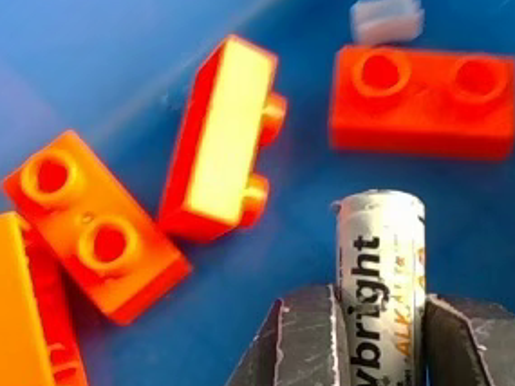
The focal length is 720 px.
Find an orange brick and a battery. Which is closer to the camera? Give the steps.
Orange brick: at (105, 238), depth ≈ 12.5 cm
Battery: at (378, 220), depth ≈ 10.2 cm
Depths: 10.2 < 12.5
Answer: battery
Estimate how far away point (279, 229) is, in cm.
13.9
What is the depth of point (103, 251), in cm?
12.5
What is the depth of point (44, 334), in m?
0.120
